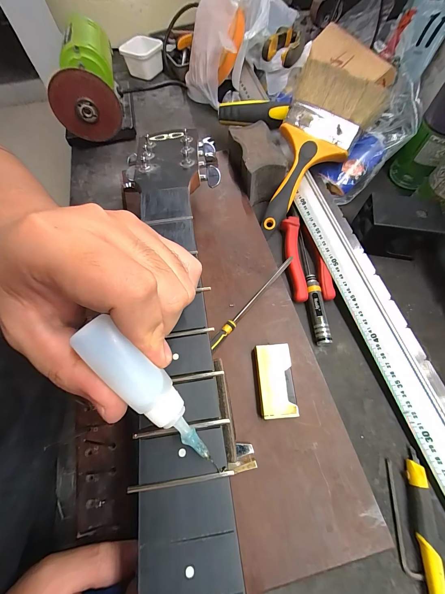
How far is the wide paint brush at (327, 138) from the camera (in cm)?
33.7
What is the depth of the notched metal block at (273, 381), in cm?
24.6
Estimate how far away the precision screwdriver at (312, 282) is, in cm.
31.6
